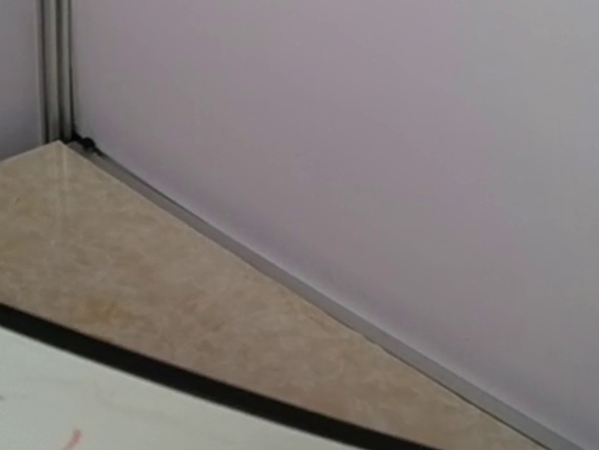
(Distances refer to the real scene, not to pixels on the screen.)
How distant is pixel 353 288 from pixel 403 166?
156 mm

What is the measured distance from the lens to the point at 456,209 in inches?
25.97

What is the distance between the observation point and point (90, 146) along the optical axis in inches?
39.26

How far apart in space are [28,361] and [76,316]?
19.37 inches

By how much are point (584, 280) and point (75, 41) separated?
67.2 centimetres

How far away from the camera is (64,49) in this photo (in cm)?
94.5

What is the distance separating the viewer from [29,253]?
2.544ft

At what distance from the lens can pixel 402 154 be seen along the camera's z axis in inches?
26.62

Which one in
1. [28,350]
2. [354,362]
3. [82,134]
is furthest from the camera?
[82,134]

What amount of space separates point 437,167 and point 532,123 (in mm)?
102

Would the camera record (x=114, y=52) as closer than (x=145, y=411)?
No

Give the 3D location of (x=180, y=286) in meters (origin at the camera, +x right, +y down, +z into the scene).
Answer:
(-0.118, 0.061, 0.765)

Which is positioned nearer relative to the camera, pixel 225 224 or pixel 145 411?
pixel 145 411

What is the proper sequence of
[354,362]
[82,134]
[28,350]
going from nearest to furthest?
[28,350]
[354,362]
[82,134]

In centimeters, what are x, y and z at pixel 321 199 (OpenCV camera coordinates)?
(2.2, -2.5, 76.0)

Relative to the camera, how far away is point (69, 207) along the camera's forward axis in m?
0.850

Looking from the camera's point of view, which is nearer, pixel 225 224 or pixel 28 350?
pixel 28 350

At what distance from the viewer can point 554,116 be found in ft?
1.865

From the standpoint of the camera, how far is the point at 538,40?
1.814 feet

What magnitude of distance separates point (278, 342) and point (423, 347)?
140 mm

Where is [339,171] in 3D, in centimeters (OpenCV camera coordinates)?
(3.8, -5.1, 73.1)

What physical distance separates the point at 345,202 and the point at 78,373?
0.522 m

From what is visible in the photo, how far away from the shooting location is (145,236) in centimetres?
82.6
